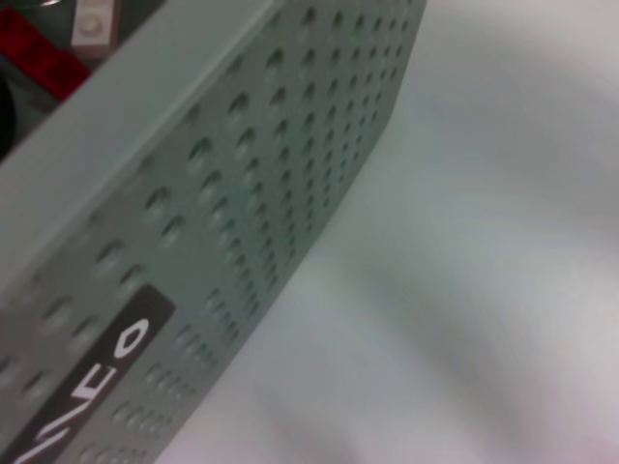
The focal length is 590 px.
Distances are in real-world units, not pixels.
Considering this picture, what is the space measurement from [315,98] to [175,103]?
68 mm

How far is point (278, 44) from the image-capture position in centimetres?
9.6

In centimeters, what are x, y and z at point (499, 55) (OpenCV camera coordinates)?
(8.4, -7.7, 25.4)

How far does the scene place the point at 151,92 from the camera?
64 millimetres

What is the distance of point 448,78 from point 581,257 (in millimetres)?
90

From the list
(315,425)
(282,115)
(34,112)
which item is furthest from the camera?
(34,112)

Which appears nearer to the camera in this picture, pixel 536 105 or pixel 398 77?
pixel 398 77

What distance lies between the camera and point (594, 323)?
21.2 centimetres

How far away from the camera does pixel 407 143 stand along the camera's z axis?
238mm

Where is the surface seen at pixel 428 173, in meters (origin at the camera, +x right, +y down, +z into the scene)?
(0.049, -0.025, 0.233)

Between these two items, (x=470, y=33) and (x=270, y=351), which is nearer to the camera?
(x=270, y=351)

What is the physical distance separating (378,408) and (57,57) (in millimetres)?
187

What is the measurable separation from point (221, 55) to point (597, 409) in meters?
0.190

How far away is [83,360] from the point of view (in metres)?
0.098

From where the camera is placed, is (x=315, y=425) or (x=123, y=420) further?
(x=315, y=425)

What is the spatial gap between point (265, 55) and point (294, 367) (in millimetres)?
134

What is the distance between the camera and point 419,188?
23.1 centimetres

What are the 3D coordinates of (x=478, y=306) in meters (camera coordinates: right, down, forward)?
(0.063, 0.026, 0.214)

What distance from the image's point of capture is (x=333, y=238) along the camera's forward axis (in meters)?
0.223

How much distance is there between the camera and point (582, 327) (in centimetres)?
21.2

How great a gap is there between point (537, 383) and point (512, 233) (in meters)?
0.055

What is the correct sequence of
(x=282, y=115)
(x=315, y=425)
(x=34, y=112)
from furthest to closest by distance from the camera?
(x=34, y=112)
(x=315, y=425)
(x=282, y=115)

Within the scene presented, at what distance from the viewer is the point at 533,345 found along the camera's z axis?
20.9 centimetres
